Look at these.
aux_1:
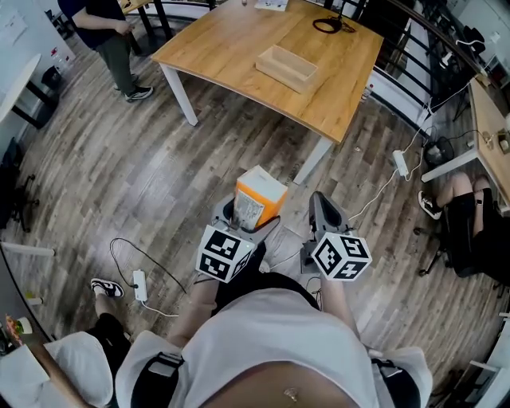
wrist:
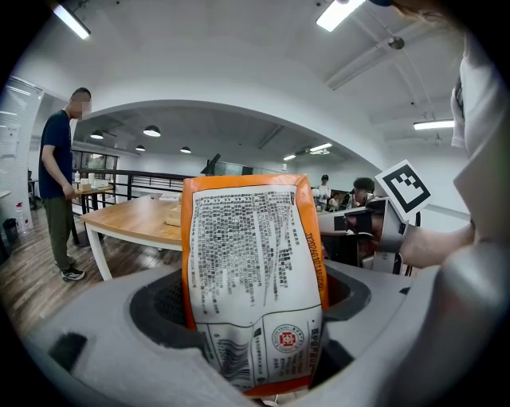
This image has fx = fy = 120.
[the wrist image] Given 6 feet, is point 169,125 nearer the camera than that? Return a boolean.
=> false
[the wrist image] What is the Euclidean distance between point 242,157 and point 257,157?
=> ~3.0 feet
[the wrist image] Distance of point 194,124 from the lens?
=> ~15.0 feet
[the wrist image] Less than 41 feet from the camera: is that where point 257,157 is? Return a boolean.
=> true
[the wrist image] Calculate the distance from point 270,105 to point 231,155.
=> ~17.9 feet
